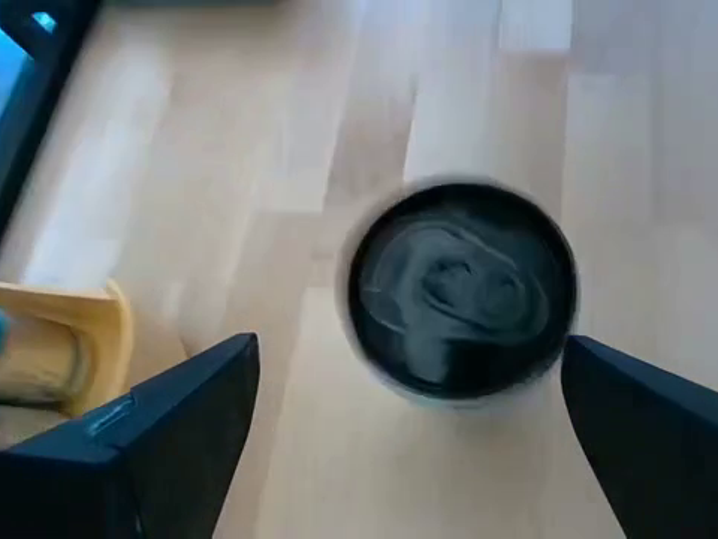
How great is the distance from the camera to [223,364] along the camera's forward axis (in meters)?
0.088

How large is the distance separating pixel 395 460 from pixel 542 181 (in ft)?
0.579

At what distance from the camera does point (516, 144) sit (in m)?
0.294

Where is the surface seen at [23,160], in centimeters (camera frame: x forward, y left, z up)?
(36.5, 25.8, 8.3)

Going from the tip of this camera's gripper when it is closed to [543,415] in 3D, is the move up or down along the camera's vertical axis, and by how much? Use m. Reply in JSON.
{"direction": "down", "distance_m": 0.053}

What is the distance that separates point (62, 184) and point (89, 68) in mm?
109

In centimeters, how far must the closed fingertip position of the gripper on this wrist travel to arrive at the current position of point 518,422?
16.2

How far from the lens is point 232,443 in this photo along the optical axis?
0.305 feet

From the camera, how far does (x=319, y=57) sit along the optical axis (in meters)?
0.348

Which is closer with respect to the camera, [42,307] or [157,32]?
[42,307]

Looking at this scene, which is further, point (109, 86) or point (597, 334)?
point (109, 86)

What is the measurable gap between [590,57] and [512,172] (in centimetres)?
9.4

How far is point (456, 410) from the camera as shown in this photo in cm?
25.1

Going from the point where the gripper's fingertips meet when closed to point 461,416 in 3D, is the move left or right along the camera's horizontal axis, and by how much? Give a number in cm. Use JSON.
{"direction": "right", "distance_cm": 4.5}

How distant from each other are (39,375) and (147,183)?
0.146 meters

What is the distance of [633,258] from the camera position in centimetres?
25.9

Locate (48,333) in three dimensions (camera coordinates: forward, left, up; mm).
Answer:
(273, 179, -37)

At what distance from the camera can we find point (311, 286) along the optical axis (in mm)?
290

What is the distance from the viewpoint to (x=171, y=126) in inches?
13.95

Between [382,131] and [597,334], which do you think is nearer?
[597,334]

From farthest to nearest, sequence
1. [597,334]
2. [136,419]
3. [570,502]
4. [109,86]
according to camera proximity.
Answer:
[109,86] → [597,334] → [570,502] → [136,419]

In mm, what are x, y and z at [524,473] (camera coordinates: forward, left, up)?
(235, -81, -100)

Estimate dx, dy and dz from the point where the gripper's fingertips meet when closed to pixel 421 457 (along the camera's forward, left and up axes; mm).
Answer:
(137, -24, -76)

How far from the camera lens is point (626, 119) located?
0.940ft

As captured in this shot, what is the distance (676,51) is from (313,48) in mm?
234

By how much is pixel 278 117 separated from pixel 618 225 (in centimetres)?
22.5

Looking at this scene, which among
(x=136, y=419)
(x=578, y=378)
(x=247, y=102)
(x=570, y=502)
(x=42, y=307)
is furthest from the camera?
(x=247, y=102)
